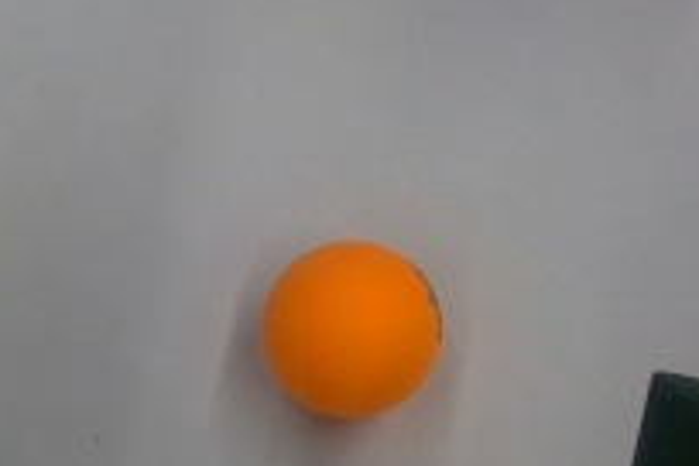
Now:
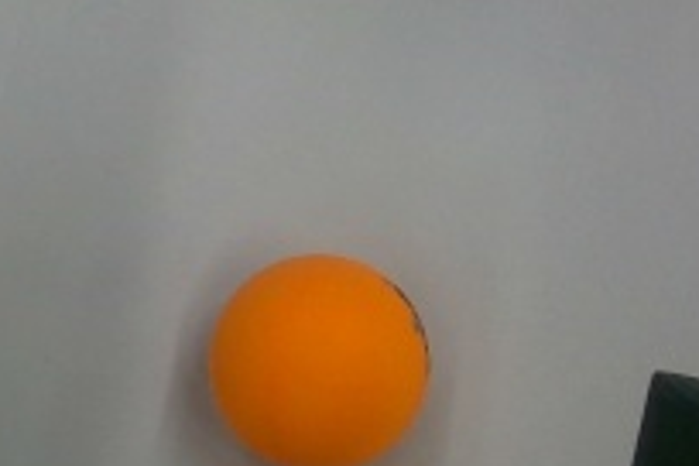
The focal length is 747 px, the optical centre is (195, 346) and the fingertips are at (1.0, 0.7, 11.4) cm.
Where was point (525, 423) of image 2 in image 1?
[531, 397]
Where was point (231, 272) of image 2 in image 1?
[276, 265]
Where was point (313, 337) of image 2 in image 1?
[345, 305]
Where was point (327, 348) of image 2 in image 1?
[356, 314]
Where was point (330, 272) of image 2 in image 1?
[359, 255]
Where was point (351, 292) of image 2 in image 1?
[376, 273]
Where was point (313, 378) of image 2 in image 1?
[344, 339]
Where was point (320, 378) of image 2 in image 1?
[350, 339]
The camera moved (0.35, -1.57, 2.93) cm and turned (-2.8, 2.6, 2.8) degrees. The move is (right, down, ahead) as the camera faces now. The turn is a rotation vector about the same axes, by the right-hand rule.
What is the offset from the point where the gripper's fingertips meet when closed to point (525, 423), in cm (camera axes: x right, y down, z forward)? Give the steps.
In image 1: (531, 397)
Lens distortion: small
With the camera's turn undone = (531, 397) rotated by (2.8, -2.6, -2.8) degrees = (492, 345)
Parallax in y = 345 - 423 = -78 px
Pixels from centre = 345 - 346 = -1 px
Depth = (focal length · move down - pixels from centre · move ahead) / parallax = (747 · (-1.57) - (-1) · 2.93) / (-78) = (-1172.79 - (-2.93)) / (-78) = -1169.86 / (-78) = 15.0 cm
Right of the camera = (x - centre x) · depth / focal length = (525 - 195) · 15.0 / 747 = 6.6 cm
Down from the camera = (y - centre y) · depth / focal length = (423 - 346) · 15.0 / 747 = 1.5 cm
From the fingertips = (right, down, depth) - fingertips = (6.6, 1.5, 15.0) - (1.0, 0.7, 11.4) = (5.6, 0.8, 3.6) cm
Would the fingertips close on that exact spot? no
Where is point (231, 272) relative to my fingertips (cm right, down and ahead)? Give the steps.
In image 1: (276, 265)
Lens distortion: small
With the camera's turn undone = (276, 265) rotated by (2.8, -2.6, -2.8) degrees = (237, 225)
Parallax in y = 225 - 272 = -47 px
Pixels from centre = 225 - 346 = -121 px
Depth = (focal length · move down - pixels from centre · move ahead) / parallax = (747 · (-1.57) - (-121) · 2.93) / (-47) = (-1172.79 - (-354.53)) / (-47) = -818.26 / (-47) = 17.4 cm
Right of the camera = (x - centre x) · depth / focal length = (231 - 195) · 17.4 / 747 = 0.8 cm
Down from the camera = (y - centre y) · depth / focal length = (272 - 346) · 17.4 / 747 = -1.7 cm
From the fingertips = (right, down, depth) - fingertips = (0.8, -1.7, 17.4) - (1.0, 0.7, 11.4) = (-0.2, -2.4, 6.0) cm
Would the fingertips close on that exact spot? no
